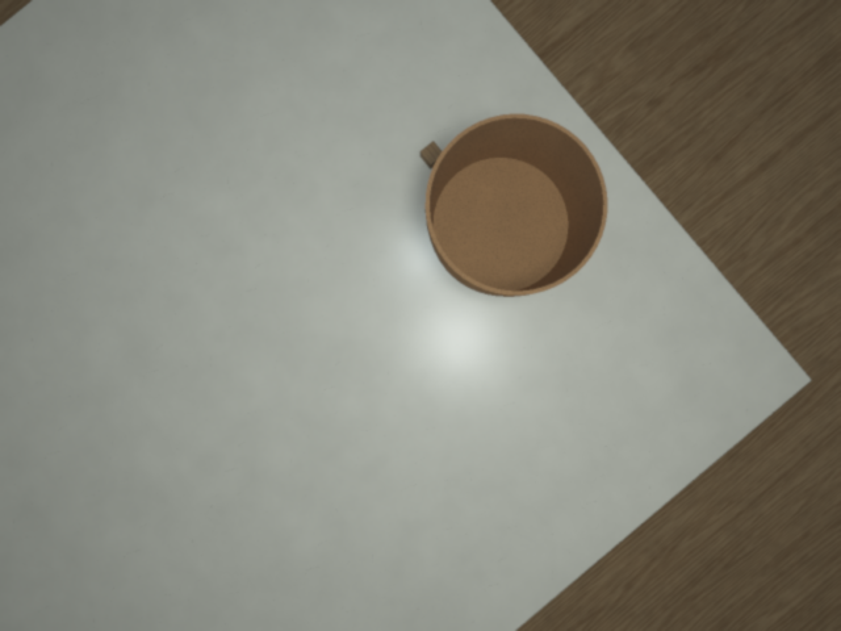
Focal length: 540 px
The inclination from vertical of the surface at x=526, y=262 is 90°.
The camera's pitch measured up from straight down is 1°.
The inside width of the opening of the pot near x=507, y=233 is 17.7 centimetres.
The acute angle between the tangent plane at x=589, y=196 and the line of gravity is 2°.
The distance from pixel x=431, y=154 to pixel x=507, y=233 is 13.2 centimetres.
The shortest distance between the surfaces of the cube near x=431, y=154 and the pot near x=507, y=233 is 2.0 centimetres.
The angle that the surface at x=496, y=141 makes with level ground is 86°.
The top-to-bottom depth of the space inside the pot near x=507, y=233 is 11.0 centimetres.
